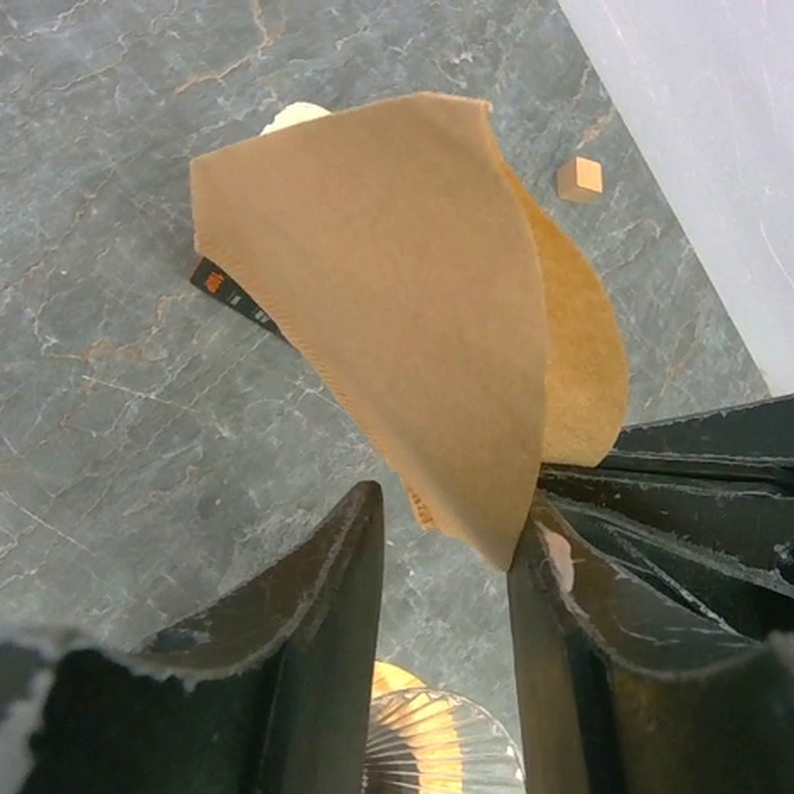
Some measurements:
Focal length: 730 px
Query: What's the approach-axis offset to the brown paper coffee filter at (373, 223) from the fingertips?
Result: 13 mm
Query: You're trying to reach the brown paper coffee filter at (373, 223). Move left or right?
Result: Left
